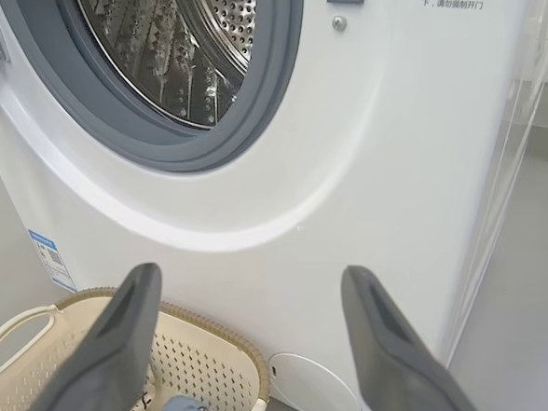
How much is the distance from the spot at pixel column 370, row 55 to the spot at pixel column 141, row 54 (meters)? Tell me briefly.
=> Close to 0.48 m.
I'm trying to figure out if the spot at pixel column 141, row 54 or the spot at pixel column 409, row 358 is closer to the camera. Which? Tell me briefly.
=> The spot at pixel column 409, row 358, by the look of it.
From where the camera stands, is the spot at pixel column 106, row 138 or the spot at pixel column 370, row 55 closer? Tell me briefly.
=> The spot at pixel column 370, row 55 is closer.
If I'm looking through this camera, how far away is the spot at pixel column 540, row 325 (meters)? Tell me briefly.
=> Its depth is about 0.65 m.
